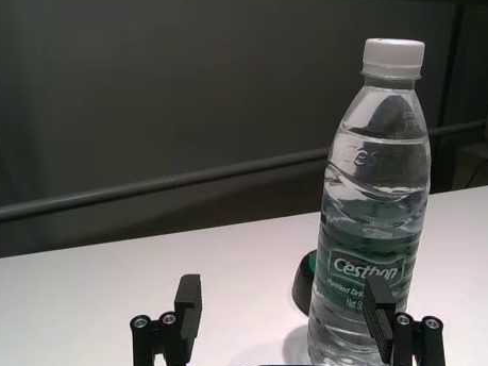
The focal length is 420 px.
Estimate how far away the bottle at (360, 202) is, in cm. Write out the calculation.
Actual size ≈ 6.0 cm
Opposite edges: (324, 195), (423, 214)
Apparent size = √((423 − 324)² + (214 − 195)²) = 101 px
Depth = focal length × actual size ÷ apparent size = 420 × 6.0 ÷ 101 = 25.0 cm
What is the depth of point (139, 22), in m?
0.80
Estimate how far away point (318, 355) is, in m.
0.29
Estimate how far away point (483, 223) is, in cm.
52.6
